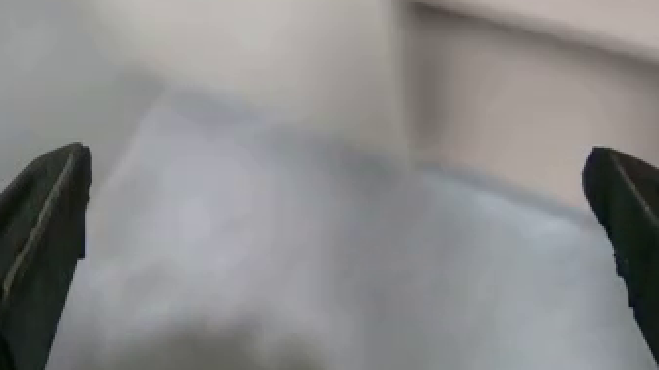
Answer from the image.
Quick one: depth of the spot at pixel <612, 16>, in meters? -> 0.427 m
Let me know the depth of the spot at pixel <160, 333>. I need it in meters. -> 0.858 m
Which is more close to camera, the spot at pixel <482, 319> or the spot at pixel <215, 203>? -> The spot at pixel <482, 319>
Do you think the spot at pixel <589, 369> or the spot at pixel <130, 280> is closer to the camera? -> The spot at pixel <589, 369>
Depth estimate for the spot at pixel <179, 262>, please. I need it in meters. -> 0.876 m
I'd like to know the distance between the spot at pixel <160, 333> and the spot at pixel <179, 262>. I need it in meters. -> 0.098 m
